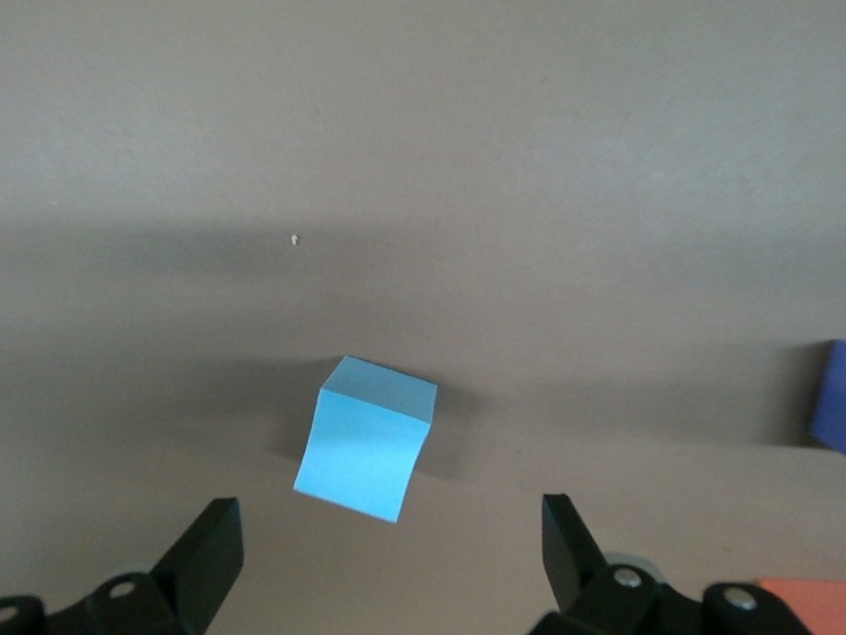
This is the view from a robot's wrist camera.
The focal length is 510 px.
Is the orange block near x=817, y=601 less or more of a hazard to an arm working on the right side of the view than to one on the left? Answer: More
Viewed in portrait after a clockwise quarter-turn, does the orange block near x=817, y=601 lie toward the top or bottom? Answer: Bottom
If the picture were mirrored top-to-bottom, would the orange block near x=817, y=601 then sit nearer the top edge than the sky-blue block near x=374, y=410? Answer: Yes
